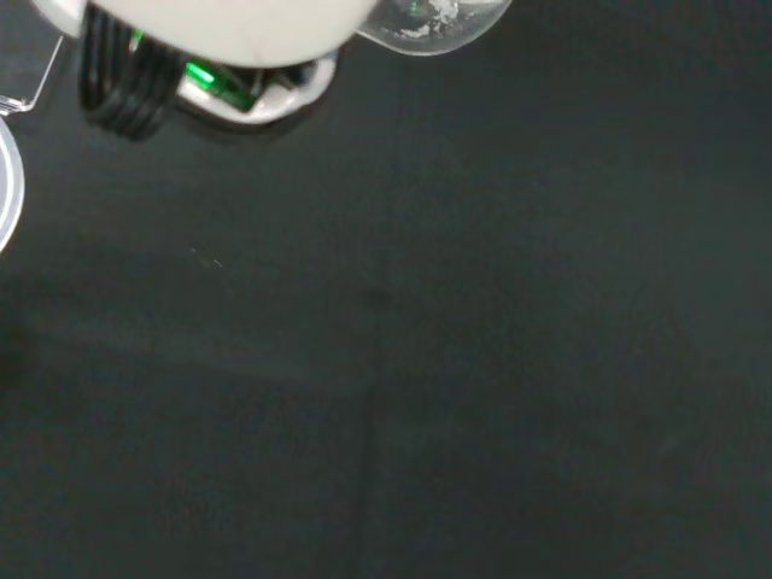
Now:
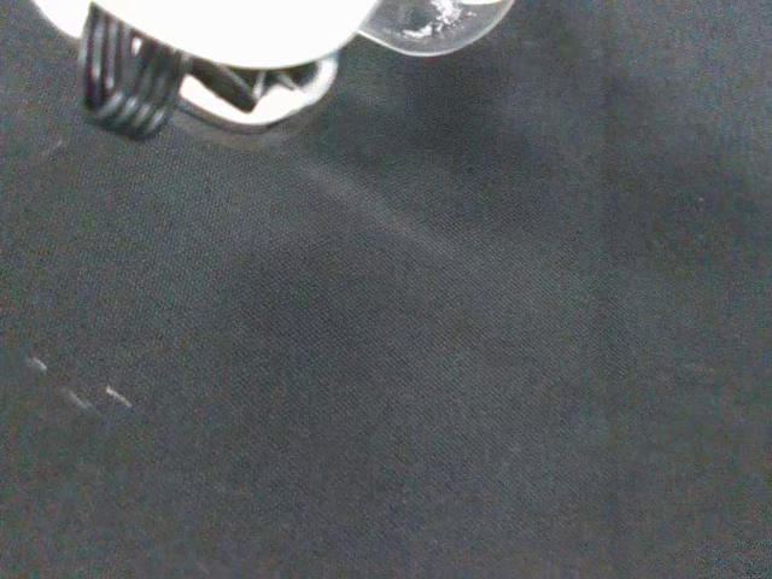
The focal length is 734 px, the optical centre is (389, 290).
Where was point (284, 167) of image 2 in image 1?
[277, 195]
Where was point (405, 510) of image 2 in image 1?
[315, 310]
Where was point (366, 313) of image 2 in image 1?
[304, 247]
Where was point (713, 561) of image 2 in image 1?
[420, 341]
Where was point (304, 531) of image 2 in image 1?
[281, 310]
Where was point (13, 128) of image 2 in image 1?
[184, 172]
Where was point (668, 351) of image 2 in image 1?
[412, 274]
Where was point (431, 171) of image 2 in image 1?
[330, 202]
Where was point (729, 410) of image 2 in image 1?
[432, 296]
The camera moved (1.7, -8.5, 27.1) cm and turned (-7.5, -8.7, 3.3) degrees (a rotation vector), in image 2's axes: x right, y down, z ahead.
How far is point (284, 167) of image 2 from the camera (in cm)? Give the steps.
Match in image 1: (277, 195)
Lens distortion: small
With the camera's turn undone = (277, 195) rotated by (7.5, 8.7, -3.3) degrees = (380, 100)
Disparity in x = 380 - 284 = 96 px
Pixels from centre = 380 - 389 = -9 px
Depth = (focal length * move right - pixels from centre * move ahead) / disparity = (734 * 1.7 - (-9) * 27.1) / 96 = (1247.8 - (-243.9)) / 96 = 1491.7 / 96 = 15.5 cm
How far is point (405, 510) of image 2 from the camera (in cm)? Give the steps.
Match in image 1: (315, 310)
Lens distortion: small
With the camera's turn undone = (315, 310) rotated by (7.5, 8.7, -3.3) degrees = (425, 215)
Disparity in y = 215 - 510 = -295 px
Pixels from centre = 215 - 290 = -75 px
Depth = (focal length * move down - pixels from centre * move ahead) / disparity = (734 * (-8.5) - (-75) * 27.1) / (-295) = (-6239 - (-2032.5)) / (-295) = -4206.5 / (-295) = 14.3 cm
